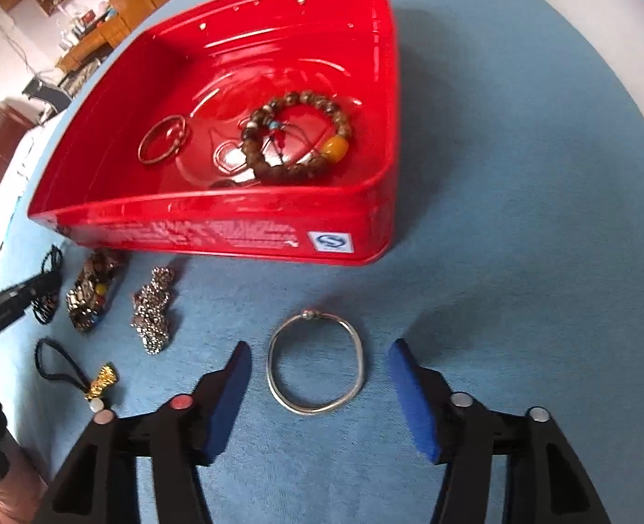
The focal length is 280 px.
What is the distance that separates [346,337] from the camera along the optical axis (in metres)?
0.126

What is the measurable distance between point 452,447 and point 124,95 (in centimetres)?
34.2

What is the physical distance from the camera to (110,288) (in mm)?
158

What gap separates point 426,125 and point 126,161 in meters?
0.243

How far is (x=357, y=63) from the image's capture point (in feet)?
0.593

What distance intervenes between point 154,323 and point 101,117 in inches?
8.02

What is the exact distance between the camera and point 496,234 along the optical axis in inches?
5.03

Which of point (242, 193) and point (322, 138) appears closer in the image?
point (242, 193)

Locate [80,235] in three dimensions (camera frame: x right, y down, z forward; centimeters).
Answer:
(-16.9, -2.0, 14.3)

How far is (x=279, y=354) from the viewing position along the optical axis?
12.9 centimetres

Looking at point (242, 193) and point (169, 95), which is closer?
point (242, 193)

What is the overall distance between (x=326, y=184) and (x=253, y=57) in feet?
0.565

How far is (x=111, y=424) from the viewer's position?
5.5cm

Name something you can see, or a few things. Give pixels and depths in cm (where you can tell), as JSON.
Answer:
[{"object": "thin gold bangle", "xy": [161, 140]}, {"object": "red tin box", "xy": [228, 235], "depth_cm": 11.7}, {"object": "silver bangle", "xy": [316, 364]}, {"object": "brown bead bracelet", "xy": [297, 138]}]

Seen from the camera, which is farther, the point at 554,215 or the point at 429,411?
the point at 554,215

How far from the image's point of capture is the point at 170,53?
21.3cm

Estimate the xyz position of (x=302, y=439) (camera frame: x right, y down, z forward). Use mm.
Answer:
(-9, 84, 114)

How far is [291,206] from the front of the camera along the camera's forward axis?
8.7 cm
